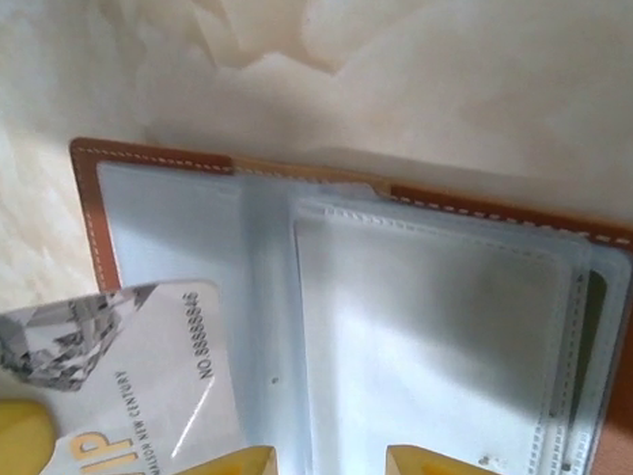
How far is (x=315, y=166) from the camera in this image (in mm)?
122

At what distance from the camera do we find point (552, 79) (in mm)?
86

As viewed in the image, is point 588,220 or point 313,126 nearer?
point 588,220

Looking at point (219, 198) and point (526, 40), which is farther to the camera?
point (219, 198)

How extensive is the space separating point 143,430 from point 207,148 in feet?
0.234

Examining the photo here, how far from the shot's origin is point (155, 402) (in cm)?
11.1

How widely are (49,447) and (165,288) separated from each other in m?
0.041

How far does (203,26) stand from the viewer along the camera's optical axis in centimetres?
12.9

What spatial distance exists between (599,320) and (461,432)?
36 mm

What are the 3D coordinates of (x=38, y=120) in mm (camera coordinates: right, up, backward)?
(-97, 41, -191)

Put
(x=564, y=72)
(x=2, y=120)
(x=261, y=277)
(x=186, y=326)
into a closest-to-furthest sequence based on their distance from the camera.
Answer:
1. (x=564, y=72)
2. (x=186, y=326)
3. (x=261, y=277)
4. (x=2, y=120)

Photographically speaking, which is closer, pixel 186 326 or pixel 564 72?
pixel 564 72

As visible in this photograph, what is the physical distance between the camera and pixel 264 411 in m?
0.146

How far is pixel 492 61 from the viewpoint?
9.1 cm

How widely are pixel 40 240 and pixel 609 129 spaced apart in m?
0.215

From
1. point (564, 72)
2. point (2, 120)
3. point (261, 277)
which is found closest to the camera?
point (564, 72)

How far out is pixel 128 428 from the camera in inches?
4.39

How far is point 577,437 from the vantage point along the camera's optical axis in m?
0.094

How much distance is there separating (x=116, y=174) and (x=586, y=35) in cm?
11.8

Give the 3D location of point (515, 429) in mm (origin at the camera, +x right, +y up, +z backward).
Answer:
(37, -36, -97)

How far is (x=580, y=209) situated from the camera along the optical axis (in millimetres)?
89

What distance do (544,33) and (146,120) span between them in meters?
0.109

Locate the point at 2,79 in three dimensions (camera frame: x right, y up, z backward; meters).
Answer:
(-0.114, 0.057, -0.197)
